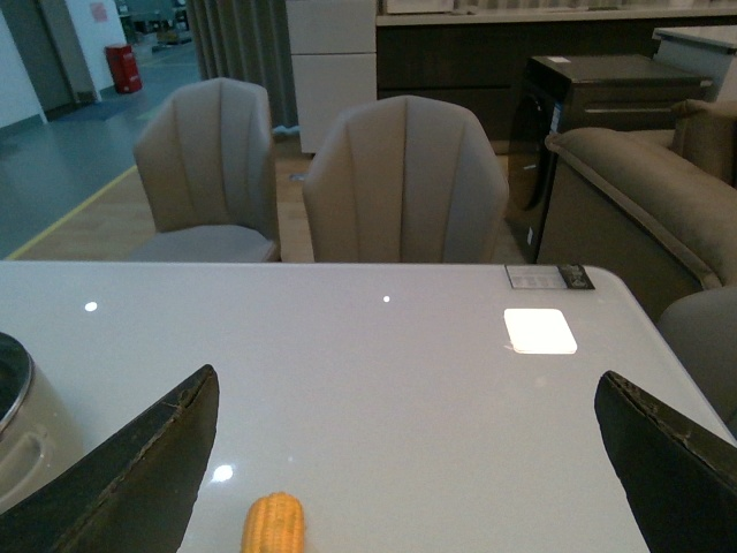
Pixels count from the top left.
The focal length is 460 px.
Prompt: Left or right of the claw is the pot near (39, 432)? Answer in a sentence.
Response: With the gripper as reference, the pot near (39, 432) sits to the left.

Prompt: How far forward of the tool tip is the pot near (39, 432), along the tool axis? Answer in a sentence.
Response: In the pointing direction, the distance still to close between the jaws and the pot near (39, 432) is 7.6 inches.

